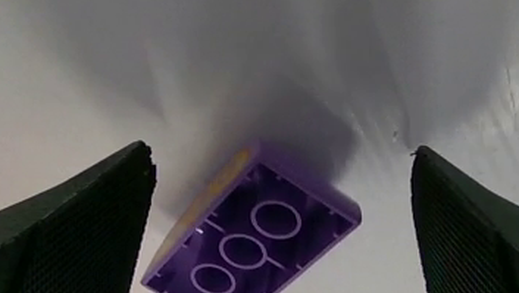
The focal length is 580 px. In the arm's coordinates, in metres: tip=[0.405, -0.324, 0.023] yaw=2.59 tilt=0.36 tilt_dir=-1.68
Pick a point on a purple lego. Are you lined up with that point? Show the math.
Purple lego: at (252, 236)
Going straight down, the gripper lands at: (279, 155)
Error right in the image ≈ -0.005 m
Error up in the image ≈ -0.020 m
Image right, in the arm's axes = (cos(yaw), sin(yaw)) = (cos(2.59), sin(2.59)) = (-0.852, 0.524)
Image up, in the arm's axes = (-sin(yaw), cos(yaw)) = (-0.524, -0.852)
Move = error right × image right + error up × image up = -0.005 × (-0.852, 0.524) + (-0.020) × (-0.524, -0.852) = (0.015, 0.014) m
New position = tip + move = (0.405, -0.324) + (0.015, 0.014) = (0.420, -0.310) m
Distance to move = √(0.015² + 0.014²) = 0.021 m
Lined up (within 0.02 m)? 0.021 ≥ 0.02, so no
